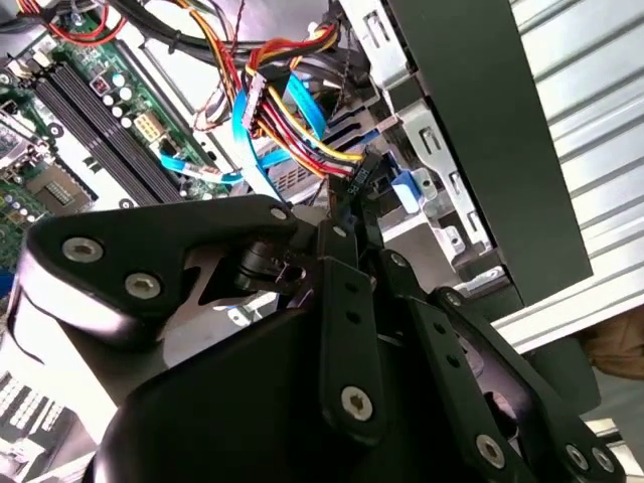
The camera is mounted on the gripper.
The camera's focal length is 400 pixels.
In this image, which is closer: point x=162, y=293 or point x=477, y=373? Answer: Point x=162, y=293 is closer to the camera.
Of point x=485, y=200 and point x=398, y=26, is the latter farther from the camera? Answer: No
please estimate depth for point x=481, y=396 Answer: Roughly 0.079 metres.
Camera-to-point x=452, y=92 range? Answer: Approximately 0.150 metres.
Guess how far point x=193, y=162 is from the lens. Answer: Depth: 0.321 metres.
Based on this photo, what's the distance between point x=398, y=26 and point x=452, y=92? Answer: It's about 0.031 metres.
